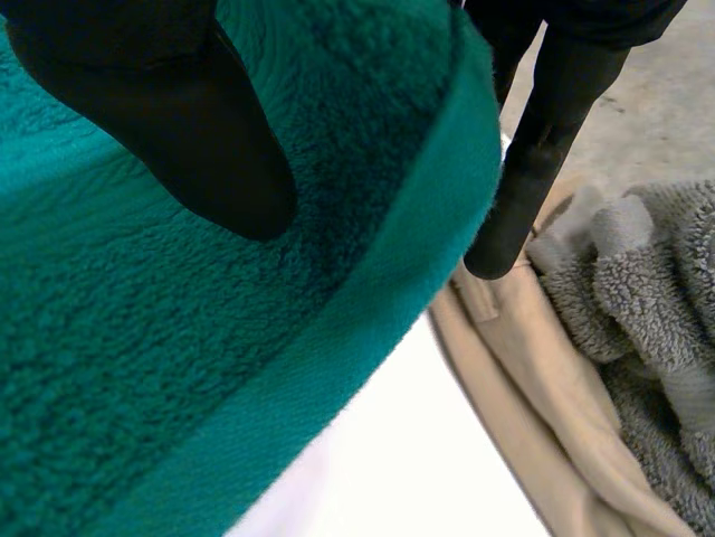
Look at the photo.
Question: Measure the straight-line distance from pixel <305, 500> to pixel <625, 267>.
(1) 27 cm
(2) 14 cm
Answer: 2

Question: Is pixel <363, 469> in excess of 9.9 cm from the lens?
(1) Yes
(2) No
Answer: 1

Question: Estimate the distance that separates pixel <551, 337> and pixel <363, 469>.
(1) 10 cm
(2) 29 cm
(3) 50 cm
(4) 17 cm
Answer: 1

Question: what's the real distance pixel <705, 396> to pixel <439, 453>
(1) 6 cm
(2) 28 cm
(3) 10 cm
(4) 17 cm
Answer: 3

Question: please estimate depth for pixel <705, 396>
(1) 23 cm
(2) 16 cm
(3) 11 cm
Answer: 2

